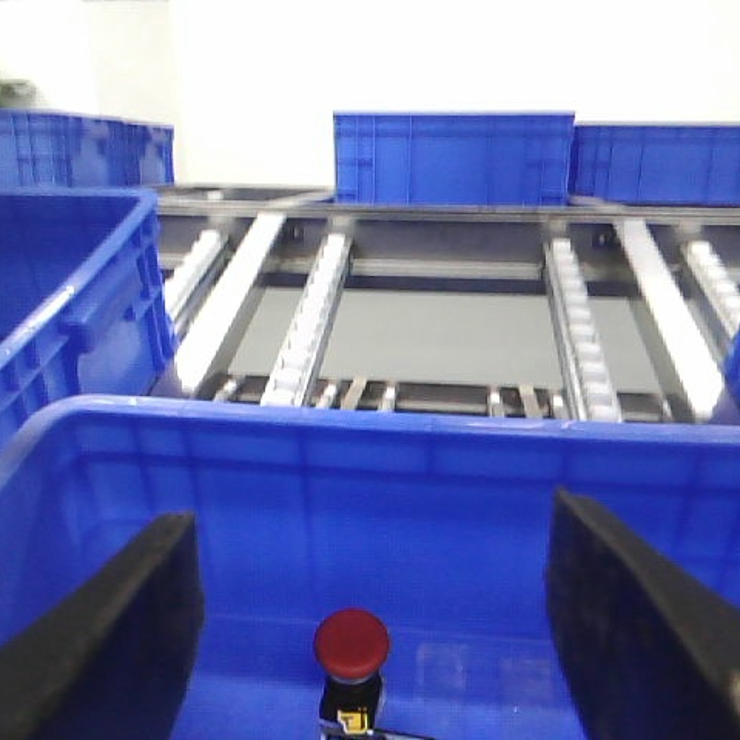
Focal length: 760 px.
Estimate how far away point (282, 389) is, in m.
0.720
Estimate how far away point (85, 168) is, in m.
1.520
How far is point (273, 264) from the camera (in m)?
1.011
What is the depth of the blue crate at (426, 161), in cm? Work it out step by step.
True size ≈ 42.1 cm
Edges: (336, 159), (569, 159)
Size in the image = 569 - 336 = 233 px
Distance = focal length · true size / size in the image = 760 · 42.1 / 233 = 137.3 cm
